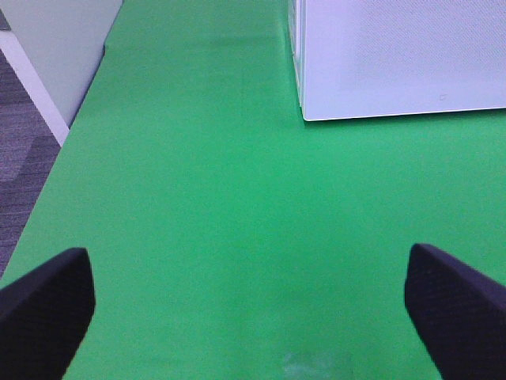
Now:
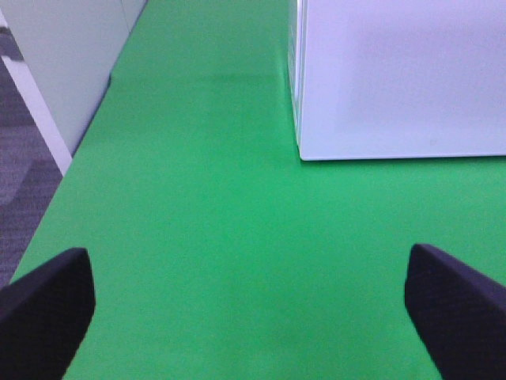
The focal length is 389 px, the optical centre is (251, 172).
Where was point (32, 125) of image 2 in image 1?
[31, 102]
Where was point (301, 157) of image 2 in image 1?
[305, 118]
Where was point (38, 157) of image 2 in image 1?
[40, 133]
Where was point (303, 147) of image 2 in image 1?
[306, 108]
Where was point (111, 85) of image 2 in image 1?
[105, 54]
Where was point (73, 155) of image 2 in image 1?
[69, 127]
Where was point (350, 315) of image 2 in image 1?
[357, 273]
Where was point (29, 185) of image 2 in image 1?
[33, 162]
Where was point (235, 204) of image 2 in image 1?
[238, 169]
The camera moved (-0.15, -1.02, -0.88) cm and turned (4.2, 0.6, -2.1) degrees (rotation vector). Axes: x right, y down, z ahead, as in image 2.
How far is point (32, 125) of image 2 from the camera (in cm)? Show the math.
Same point in image 1: (31, 102)
Lens distortion: small
With the camera's turn undone = (31, 102) rotated by (-4.2, -0.6, 2.1) degrees = (30, 123)
Shift in x = 30 - 32 = -2 px, too small to triangulate
Depth by eye: about 218.0 cm
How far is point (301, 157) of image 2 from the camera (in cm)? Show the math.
Same point in image 1: (305, 118)
Lens distortion: small
With the camera's turn undone = (305, 118) rotated by (-4.2, -0.6, 2.1) degrees = (302, 149)
Shift in y = 149 - 157 = -8 px, too small to triangulate
Depth by eye: about 56.3 cm
